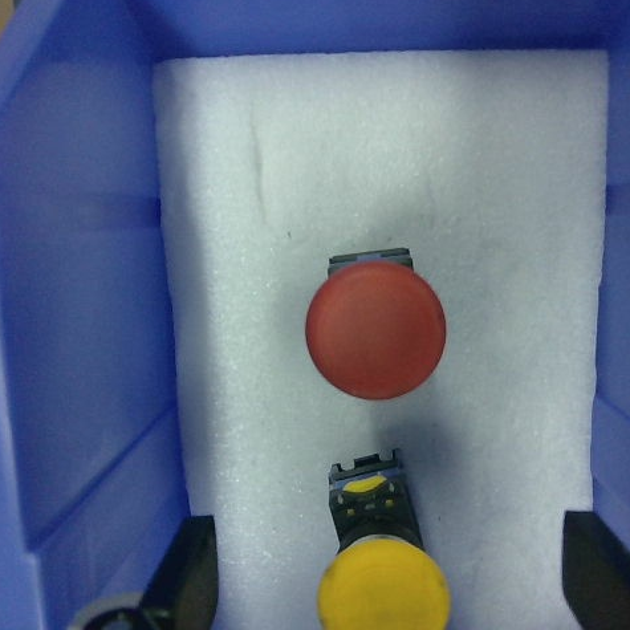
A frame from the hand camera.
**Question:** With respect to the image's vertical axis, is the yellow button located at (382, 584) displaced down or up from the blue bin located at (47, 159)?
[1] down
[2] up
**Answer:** 1

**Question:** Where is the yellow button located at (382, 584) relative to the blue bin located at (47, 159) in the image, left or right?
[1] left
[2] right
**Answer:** 2

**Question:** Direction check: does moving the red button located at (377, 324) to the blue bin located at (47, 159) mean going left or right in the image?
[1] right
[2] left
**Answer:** 2

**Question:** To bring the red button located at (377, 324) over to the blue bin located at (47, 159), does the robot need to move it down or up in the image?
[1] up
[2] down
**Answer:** 1

